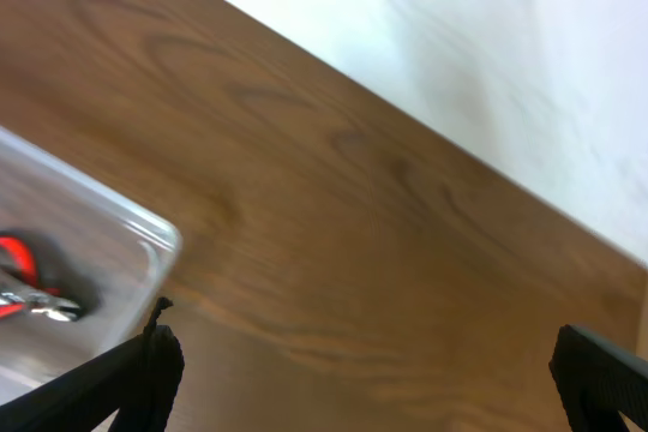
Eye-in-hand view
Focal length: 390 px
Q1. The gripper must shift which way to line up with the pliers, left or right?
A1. I'd say left.

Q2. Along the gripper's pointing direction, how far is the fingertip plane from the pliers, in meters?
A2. That'd be 0.216 m.

